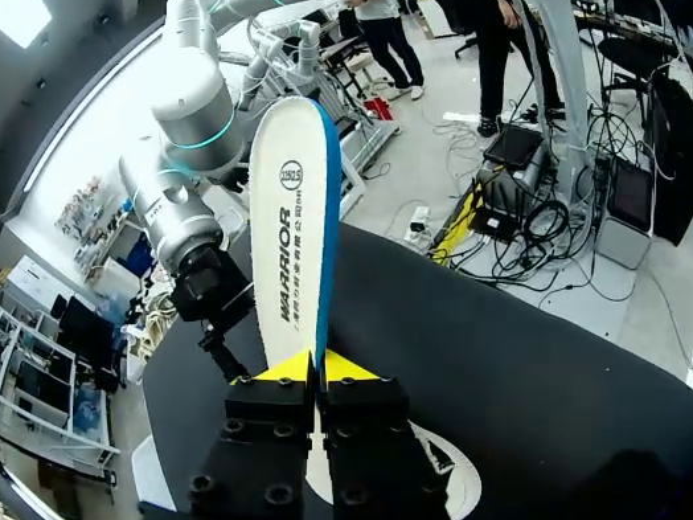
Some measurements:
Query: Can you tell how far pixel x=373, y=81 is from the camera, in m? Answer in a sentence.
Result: It's 2.67 m away.
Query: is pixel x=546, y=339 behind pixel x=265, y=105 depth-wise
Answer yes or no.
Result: No.
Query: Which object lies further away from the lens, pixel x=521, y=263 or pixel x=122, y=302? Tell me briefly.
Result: Farther: pixel x=122, y=302
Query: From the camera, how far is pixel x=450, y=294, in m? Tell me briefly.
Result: Close to 0.35 m.
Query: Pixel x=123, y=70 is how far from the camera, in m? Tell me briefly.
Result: Around 2.48 m.
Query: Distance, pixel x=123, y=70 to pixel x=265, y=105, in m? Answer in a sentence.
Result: It's about 3.59 m.
